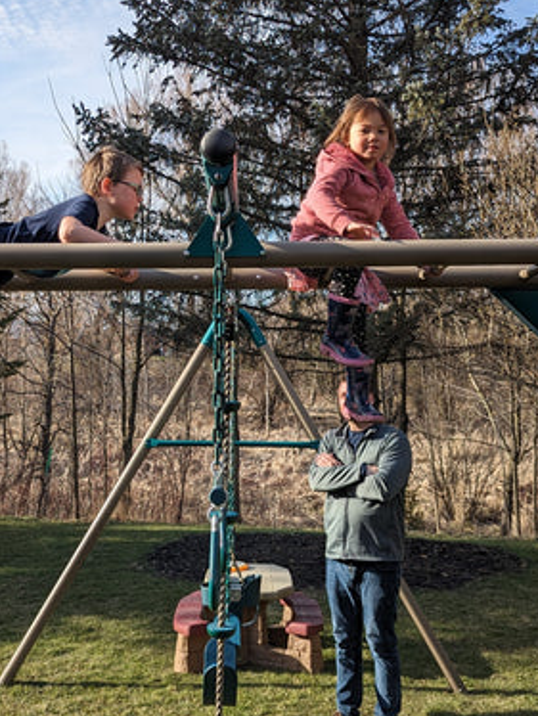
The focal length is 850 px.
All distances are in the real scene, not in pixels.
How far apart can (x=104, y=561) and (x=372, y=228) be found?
591 centimetres

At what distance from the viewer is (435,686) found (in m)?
4.87

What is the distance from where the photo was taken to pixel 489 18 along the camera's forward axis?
736 cm

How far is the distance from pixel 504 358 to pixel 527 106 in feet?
8.07

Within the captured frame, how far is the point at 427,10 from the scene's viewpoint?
8163mm

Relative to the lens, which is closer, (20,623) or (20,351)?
(20,623)

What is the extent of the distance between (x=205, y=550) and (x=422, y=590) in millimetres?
2484

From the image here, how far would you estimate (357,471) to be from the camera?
3.86 meters

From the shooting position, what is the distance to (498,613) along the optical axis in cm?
639

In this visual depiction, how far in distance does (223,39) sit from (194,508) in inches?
370

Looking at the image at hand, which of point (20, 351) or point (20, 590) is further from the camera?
point (20, 351)

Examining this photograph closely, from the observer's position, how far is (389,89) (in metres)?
8.24

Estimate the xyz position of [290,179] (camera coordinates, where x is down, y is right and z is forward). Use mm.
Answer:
(-1829, 212, 8556)

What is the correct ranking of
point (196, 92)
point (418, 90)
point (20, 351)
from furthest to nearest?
point (20, 351), point (196, 92), point (418, 90)

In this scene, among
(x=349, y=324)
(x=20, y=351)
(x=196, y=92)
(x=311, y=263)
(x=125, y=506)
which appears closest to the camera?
(x=311, y=263)

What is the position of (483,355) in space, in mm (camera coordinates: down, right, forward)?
(-43, 2397, 9624)

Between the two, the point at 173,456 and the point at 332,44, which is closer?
the point at 332,44

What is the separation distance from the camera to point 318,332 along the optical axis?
9016 millimetres

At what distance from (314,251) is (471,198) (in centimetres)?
571

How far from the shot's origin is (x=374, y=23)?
816 centimetres

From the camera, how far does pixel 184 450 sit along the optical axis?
15.9m

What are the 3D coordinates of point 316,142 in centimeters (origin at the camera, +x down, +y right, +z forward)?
(-214, 47, 833)

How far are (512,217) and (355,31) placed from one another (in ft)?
8.64
